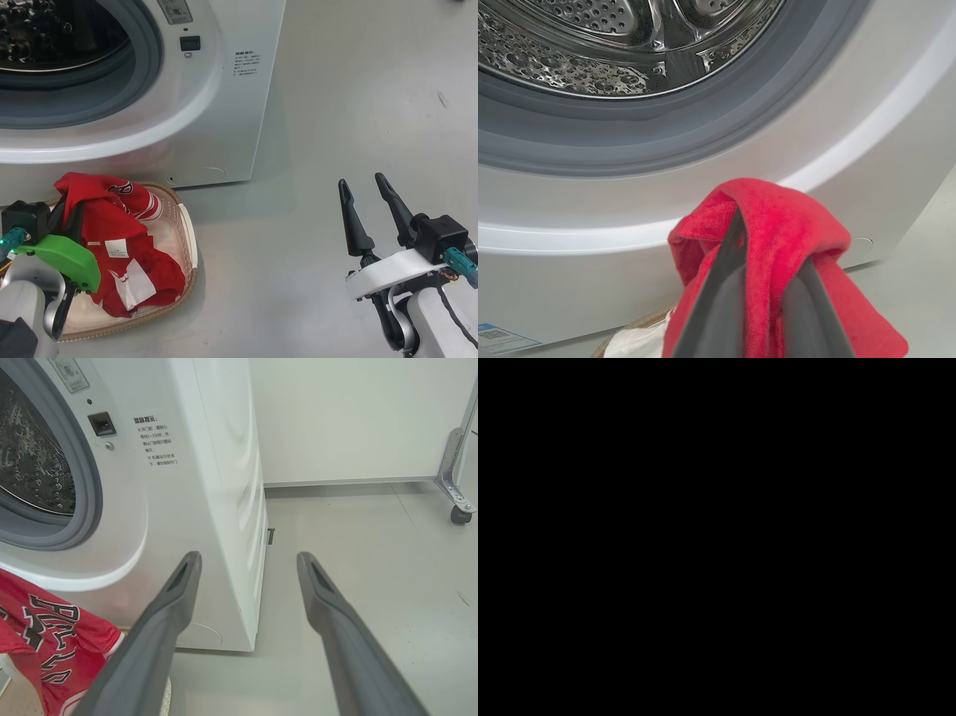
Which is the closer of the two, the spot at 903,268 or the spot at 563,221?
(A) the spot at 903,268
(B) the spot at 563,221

B

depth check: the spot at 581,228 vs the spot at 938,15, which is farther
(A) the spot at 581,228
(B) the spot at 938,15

A

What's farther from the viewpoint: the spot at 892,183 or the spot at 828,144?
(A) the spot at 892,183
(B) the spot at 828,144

A

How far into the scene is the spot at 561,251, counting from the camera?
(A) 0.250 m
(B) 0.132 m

A

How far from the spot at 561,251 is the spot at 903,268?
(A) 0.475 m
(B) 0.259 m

A

